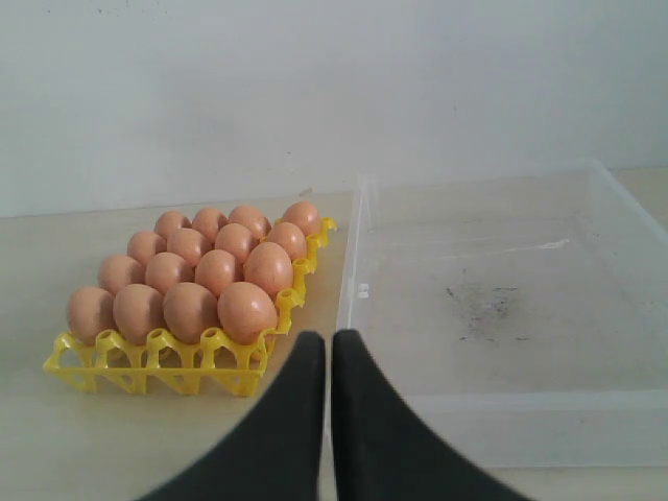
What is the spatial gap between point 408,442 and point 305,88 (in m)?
0.61

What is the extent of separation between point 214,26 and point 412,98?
0.26m

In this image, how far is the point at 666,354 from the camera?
0.36 metres

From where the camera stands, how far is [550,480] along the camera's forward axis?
0.30 m

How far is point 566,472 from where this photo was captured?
0.30m

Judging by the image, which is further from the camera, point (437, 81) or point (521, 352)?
point (437, 81)

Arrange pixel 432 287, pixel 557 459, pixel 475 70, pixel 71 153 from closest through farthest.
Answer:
pixel 557 459, pixel 432 287, pixel 475 70, pixel 71 153

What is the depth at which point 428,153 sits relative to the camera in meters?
0.66

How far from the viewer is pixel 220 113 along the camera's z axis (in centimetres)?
68.7

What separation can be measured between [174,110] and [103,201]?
0.22 m

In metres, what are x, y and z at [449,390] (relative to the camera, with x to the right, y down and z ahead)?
(0.083, 0.114, 0.367)

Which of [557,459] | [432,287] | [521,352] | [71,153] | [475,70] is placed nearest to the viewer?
[557,459]

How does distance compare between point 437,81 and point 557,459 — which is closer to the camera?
point 557,459

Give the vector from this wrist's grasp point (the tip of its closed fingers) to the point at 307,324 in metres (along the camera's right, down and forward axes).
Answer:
(-0.022, 0.053, 0.345)

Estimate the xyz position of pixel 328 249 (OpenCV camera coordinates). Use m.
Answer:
(-0.004, 0.022, 0.580)

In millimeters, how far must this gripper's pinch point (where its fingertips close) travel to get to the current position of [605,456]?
256

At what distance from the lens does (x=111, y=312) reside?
1.452ft

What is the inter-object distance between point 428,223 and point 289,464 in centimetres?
53.8

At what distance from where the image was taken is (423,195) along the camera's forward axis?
599 millimetres

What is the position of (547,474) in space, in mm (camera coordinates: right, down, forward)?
(125, 142, 301)

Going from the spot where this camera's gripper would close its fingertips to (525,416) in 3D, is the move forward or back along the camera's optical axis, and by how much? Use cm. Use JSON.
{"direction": "forward", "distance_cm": 16.9}

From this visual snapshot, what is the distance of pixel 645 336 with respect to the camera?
1.255 ft

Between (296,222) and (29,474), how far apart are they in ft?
0.97

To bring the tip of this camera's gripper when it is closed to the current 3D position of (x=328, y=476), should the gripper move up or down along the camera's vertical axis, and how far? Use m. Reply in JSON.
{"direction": "down", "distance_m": 0.124}

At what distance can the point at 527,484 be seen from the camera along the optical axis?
0.978 feet

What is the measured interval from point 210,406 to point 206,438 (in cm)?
3.0
